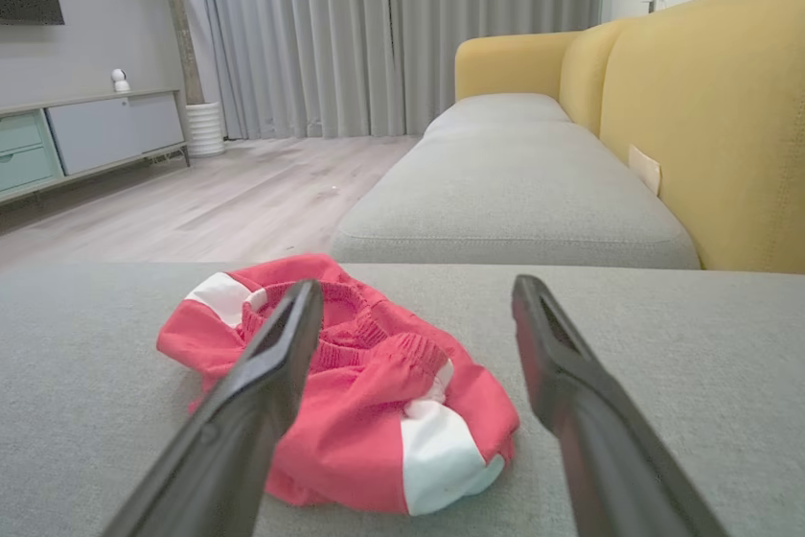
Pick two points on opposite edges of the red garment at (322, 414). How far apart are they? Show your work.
Actual size: about 13.4 cm
Endpoints: (272, 493), (394, 304)
Apparent size = sqrt((394 - 272)^2 + (493 - 304)^2) = 225 px
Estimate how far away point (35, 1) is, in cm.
232.1
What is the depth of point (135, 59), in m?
3.11
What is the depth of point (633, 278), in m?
0.46
